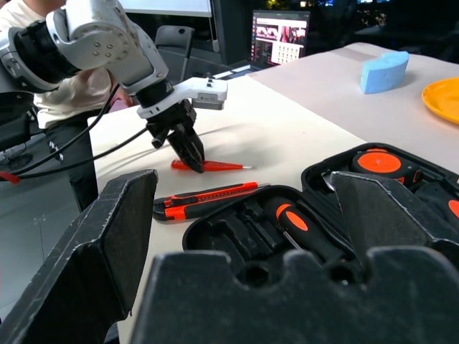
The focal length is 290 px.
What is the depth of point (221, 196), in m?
0.34
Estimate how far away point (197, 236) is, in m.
0.28
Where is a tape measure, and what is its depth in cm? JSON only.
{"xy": [376, 161], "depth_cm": 31.4}
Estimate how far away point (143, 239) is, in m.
0.08
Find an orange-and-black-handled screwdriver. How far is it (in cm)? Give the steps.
Location: (281, 211)
Opposite edges: (295, 240), (313, 221)
Size in the image = √((313 − 295)² + (240 − 221)²) = 26 px
Actual size ≈ 2.5 cm
Depth = focal length × actual size / size in the image = 290 × 2.5 / 26 = 27.9 cm
